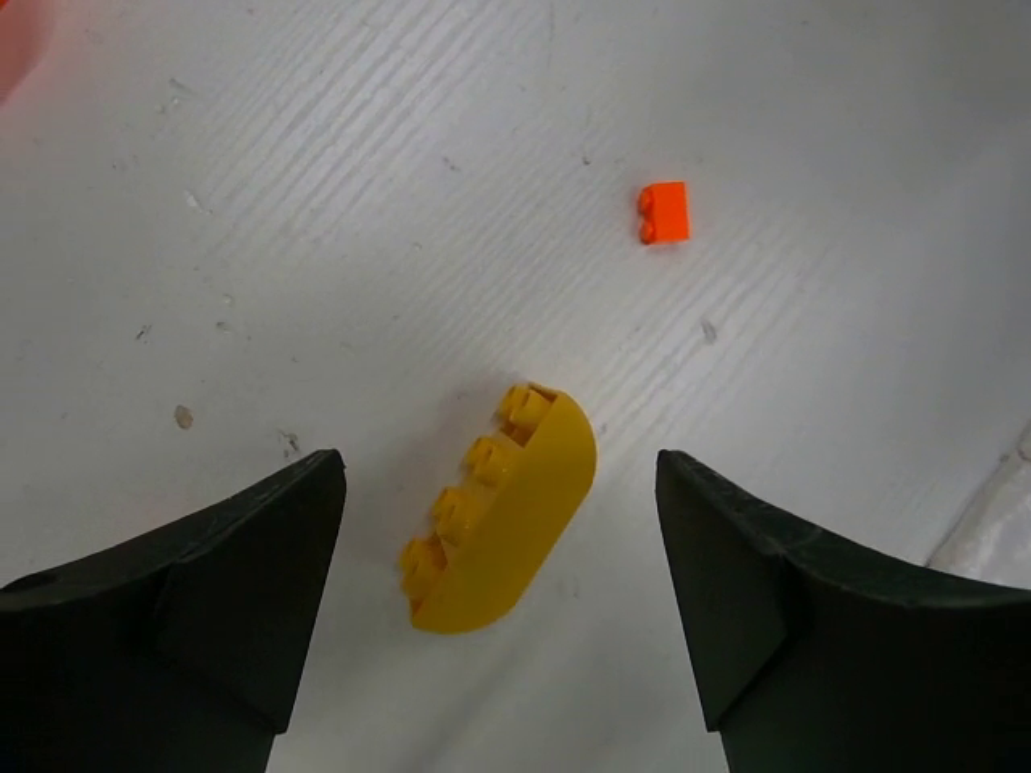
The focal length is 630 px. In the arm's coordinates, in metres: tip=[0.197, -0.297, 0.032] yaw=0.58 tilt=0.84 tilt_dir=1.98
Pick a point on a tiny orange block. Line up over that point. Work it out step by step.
Tiny orange block: pixel (664, 200)
Where the gripper would land: (495, 464)
Offset right in the picture: about 0.049 m
Offset up in the picture: about 0.067 m
Picture right, in the arm's axes = (cos(yaw), sin(yaw)) = (cos(0.58), sin(0.58)) = (0.836, 0.548)
Picture up, in the arm's axes = (-sin(yaw), cos(yaw)) = (-0.548, 0.836)
Move = offset right * picture right + offset up * picture up = 0.049 * (0.836, 0.548) + 0.067 * (-0.548, 0.836) = (0.004, 0.083) m
Goal = tip + move = (0.197, -0.297) + (0.004, 0.083) = (0.201, -0.214) m
Length of the move = sqrt(0.004^2 + 0.083^2) = 0.083 m
Lined up before moving (within 0.02 m)? 0.083 >= 0.02, so no
